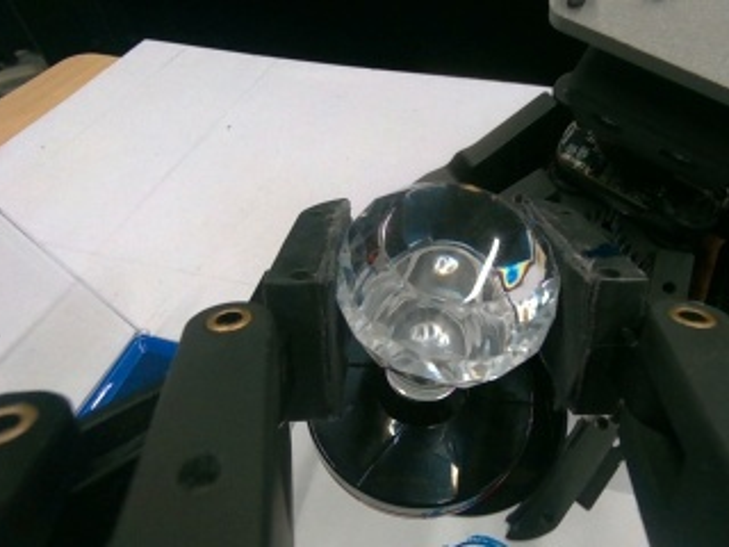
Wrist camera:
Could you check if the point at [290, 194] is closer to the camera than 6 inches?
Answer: no
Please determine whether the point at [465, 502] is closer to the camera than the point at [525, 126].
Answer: yes
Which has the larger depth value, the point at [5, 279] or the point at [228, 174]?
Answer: the point at [228, 174]
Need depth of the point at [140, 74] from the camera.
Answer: 19.2 inches
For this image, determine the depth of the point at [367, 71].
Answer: 18.5 inches
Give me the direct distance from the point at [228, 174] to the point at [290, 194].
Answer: 2.2 inches
